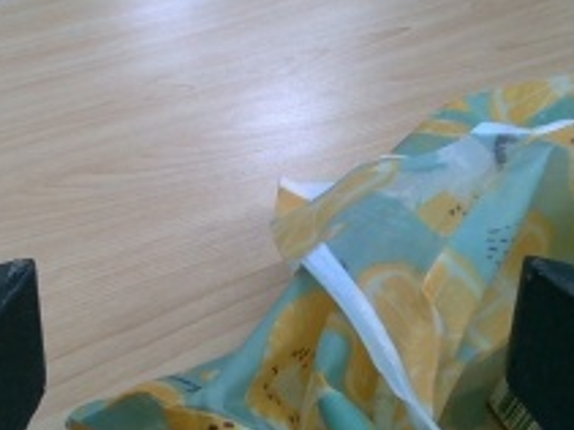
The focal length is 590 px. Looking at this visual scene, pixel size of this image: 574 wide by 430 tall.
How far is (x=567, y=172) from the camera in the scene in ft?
0.603

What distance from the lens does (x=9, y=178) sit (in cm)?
29.4

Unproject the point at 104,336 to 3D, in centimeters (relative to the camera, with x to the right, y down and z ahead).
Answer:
(-7.4, 4.9, 22.9)

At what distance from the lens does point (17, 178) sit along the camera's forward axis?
0.295 meters

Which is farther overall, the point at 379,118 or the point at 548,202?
the point at 379,118

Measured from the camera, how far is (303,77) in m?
0.387

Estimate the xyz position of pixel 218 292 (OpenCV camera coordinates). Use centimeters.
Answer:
(-3.0, 3.4, 25.2)

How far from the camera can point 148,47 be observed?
40.2cm

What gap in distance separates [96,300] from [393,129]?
0.197 metres

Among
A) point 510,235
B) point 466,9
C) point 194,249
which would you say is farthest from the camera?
point 466,9

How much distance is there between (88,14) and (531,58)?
0.312 m

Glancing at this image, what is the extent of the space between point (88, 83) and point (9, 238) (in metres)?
0.139

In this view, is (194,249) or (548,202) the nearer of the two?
(548,202)

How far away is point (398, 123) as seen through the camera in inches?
14.03

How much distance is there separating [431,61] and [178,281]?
0.248 meters

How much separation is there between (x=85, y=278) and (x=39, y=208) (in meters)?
0.055

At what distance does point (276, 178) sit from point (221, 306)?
0.089 m

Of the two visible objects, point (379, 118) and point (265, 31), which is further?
point (265, 31)

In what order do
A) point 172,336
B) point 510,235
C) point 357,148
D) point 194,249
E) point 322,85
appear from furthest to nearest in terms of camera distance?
point 322,85 → point 357,148 → point 194,249 → point 172,336 → point 510,235

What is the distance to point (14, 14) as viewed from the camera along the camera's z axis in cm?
42.9

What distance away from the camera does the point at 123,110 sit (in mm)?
347

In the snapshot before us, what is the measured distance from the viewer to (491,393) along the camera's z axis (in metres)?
0.216

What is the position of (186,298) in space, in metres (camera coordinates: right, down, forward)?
(-0.043, 0.035, 0.248)
